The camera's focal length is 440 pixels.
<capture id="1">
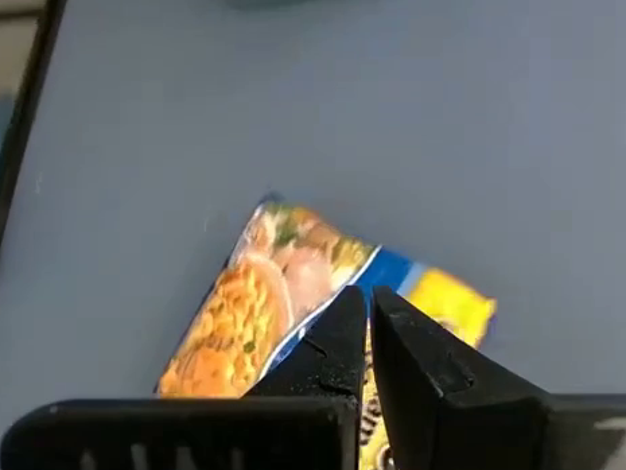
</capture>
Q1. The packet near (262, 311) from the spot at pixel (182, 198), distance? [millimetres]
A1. roughly 94 millimeters

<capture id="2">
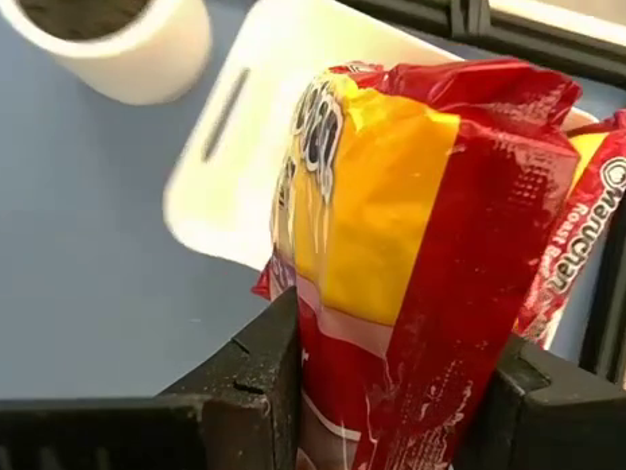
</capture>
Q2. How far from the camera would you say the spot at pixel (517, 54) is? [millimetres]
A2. That's 289 millimeters.

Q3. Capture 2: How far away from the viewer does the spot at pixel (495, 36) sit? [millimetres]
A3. Its depth is about 280 millimeters.

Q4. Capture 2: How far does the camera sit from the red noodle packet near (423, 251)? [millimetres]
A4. The red noodle packet near (423, 251) sits about 60 millimeters away.

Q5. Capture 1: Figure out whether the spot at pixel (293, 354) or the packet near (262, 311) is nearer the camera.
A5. The spot at pixel (293, 354) is closer.

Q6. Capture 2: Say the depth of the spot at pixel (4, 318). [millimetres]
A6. Close to 289 millimeters.

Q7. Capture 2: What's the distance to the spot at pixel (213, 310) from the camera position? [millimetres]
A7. About 289 millimeters.

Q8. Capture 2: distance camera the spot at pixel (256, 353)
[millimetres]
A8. Looks like 71 millimeters.

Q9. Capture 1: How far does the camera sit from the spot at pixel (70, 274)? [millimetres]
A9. Looks like 242 millimeters.

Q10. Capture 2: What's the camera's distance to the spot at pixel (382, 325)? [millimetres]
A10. Roughly 65 millimeters.

